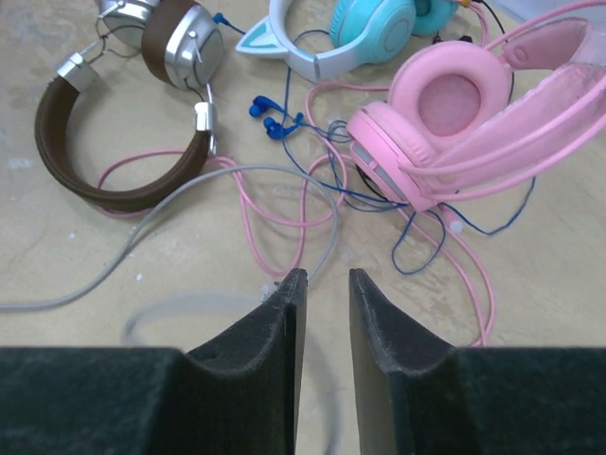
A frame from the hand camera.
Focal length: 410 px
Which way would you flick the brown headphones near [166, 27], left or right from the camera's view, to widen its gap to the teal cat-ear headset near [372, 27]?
Left.
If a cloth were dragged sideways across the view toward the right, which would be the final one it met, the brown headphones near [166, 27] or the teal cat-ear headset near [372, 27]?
The teal cat-ear headset.
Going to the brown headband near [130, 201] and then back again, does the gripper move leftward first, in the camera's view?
Yes.
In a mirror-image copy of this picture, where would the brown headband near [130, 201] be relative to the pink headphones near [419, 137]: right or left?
Right.
